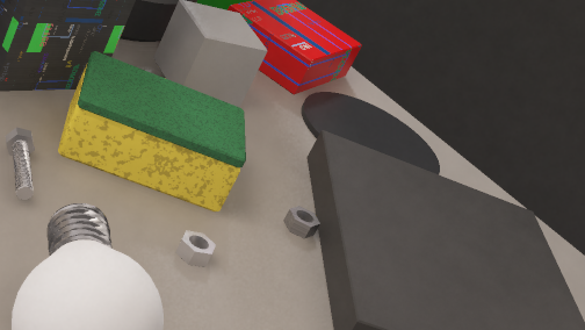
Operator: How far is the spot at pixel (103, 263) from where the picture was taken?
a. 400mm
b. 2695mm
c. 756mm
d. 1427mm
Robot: a. 400mm
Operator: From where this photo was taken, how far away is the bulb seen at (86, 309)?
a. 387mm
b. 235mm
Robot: a. 387mm
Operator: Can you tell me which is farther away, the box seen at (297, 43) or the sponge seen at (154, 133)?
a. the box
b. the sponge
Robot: a. the box
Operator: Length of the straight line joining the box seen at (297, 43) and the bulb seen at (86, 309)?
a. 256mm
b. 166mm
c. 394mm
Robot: c. 394mm
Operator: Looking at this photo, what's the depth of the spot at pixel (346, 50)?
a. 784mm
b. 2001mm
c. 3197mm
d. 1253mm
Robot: a. 784mm
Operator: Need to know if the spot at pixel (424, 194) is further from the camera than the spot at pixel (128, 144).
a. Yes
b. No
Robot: a. Yes
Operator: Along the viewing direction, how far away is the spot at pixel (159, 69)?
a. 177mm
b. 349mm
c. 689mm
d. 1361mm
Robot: c. 689mm
